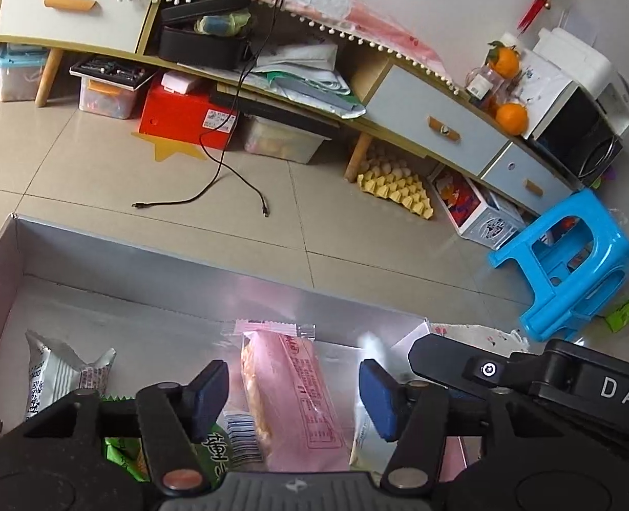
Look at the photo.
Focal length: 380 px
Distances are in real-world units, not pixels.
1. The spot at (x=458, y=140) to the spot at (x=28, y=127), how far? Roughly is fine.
approximately 110 cm
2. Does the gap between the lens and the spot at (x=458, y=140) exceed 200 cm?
no
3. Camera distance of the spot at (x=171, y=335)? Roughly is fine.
approximately 19 cm
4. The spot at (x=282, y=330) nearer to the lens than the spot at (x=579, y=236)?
yes
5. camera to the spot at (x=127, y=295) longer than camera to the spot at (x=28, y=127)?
no
